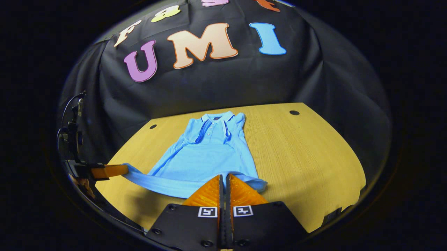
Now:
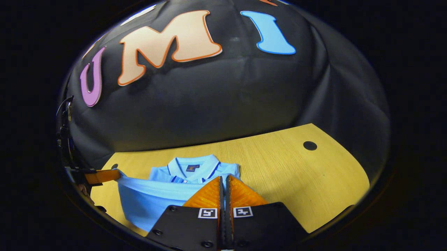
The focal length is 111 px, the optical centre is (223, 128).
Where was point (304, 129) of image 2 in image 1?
[294, 104]
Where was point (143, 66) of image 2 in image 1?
[192, 59]
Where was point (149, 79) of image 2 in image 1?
[195, 66]
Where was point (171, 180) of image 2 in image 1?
[204, 124]
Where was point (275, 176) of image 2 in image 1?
[264, 122]
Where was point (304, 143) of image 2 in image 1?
[290, 111]
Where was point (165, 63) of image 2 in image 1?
[205, 59]
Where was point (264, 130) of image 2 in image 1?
[264, 102]
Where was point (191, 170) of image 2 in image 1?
[216, 119]
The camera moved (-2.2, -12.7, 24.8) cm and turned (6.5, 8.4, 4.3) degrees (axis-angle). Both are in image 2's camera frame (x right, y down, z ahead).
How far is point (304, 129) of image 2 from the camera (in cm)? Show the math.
Match in image 1: (294, 104)
Lens distortion: too large to triangulate
Estimated depth: about 38.8 cm
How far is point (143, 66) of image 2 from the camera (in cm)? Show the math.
Match in image 1: (192, 59)
Lens distortion: too large to triangulate
Estimated depth: about 22.1 cm
